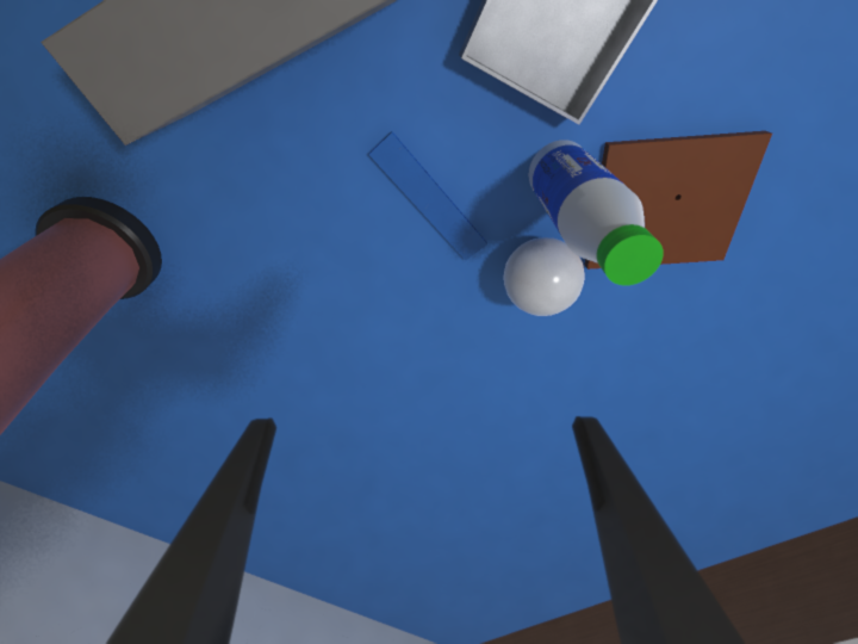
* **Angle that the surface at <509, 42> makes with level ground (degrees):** 0
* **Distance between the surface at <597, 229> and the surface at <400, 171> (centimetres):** 17
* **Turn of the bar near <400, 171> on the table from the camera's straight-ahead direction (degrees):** 39
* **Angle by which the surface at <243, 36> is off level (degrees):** 0
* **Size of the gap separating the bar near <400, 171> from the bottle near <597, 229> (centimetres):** 6
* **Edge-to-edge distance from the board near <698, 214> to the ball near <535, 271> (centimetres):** 2
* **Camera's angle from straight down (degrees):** 36
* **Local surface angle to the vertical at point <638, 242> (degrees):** 89
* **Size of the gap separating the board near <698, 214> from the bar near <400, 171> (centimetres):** 9
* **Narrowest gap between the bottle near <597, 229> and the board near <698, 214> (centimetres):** 1
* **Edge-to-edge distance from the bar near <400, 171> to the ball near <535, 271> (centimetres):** 2
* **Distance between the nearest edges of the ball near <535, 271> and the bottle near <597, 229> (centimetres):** 2
